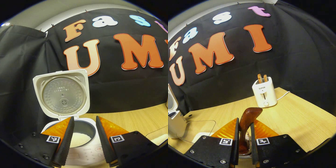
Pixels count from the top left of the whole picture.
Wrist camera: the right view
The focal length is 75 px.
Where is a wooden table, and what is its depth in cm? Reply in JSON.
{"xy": [298, 121], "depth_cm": 23.7}
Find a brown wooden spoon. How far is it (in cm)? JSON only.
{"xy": [252, 113], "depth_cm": 10.3}
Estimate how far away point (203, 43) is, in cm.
50.0
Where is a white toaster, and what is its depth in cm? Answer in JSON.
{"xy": [265, 92], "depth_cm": 43.0}
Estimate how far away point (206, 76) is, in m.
0.617
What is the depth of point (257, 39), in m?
0.511
